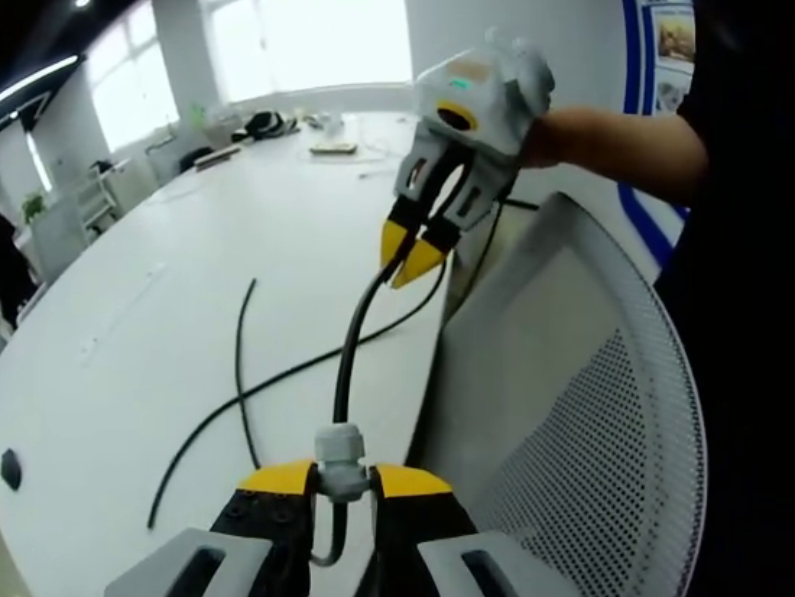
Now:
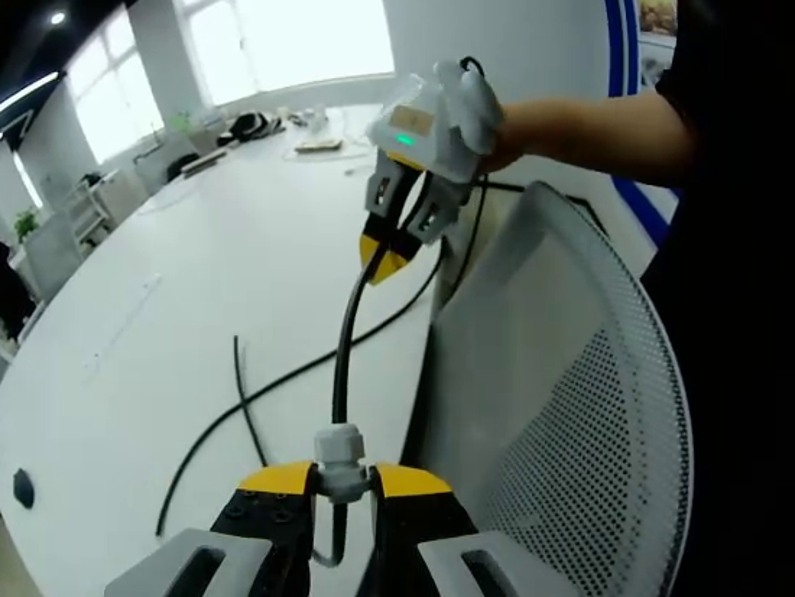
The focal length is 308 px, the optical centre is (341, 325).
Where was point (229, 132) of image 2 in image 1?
[243, 129]
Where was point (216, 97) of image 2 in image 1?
[232, 94]
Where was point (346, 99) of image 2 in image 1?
[362, 105]
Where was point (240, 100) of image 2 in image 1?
[257, 98]
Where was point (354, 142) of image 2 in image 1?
[370, 147]
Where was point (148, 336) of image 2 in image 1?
[149, 324]
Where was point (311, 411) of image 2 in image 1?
[307, 410]
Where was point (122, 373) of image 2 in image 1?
[119, 359]
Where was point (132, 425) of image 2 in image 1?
[125, 413]
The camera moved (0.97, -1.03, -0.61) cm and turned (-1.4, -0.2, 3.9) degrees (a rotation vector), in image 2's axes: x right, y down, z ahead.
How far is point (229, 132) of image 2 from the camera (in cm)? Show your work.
Same point in image 1: (243, 129)
Lens distortion: too large to triangulate
Depth ≈ 126.8 cm
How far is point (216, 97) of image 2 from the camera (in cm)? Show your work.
Same point in image 1: (232, 94)
Lens distortion: too large to triangulate
Depth ≈ 190.0 cm
